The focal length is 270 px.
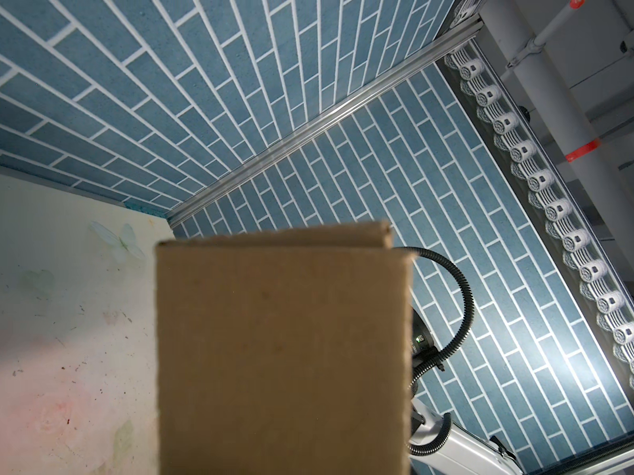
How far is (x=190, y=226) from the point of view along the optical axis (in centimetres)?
77.8

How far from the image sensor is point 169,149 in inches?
20.62

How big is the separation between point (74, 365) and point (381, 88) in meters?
0.842

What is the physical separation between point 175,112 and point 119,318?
1.105 ft

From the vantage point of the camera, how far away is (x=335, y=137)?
2.541 feet

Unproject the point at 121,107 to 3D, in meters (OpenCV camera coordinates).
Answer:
(-0.295, -0.181, 0.386)

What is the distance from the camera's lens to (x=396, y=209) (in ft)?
2.472

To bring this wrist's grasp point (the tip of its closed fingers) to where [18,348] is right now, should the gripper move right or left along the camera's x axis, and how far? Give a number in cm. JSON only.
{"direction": "left", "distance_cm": 31.1}

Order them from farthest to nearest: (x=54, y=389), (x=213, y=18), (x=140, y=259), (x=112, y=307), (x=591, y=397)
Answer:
(x=591, y=397) → (x=140, y=259) → (x=112, y=307) → (x=213, y=18) → (x=54, y=389)

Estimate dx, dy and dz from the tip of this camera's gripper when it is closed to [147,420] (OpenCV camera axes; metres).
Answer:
(-0.237, 0.192, 0.258)

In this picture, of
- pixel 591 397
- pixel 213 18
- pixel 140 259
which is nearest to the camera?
pixel 213 18

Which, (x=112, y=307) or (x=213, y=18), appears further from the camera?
(x=112, y=307)

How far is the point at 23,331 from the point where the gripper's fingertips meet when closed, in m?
0.363

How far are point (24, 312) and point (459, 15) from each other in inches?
38.71

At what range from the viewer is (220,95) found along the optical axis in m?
0.483

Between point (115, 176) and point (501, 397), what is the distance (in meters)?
1.014

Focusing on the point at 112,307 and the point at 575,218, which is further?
the point at 575,218

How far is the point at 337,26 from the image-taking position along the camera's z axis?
1.675 ft

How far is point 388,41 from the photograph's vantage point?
2.108 feet

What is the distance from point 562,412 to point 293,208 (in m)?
0.820

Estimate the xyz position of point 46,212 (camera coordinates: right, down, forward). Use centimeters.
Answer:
(-40.5, -3.6, 36.1)

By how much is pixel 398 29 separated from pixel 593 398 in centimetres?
91.1

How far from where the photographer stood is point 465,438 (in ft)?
1.189

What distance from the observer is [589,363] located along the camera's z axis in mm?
687

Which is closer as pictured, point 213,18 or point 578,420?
point 213,18

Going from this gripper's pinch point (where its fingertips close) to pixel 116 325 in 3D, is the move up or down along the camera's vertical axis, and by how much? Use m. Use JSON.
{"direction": "down", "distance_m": 0.071}

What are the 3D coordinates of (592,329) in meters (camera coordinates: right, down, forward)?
(0.648, 0.206, 0.693)
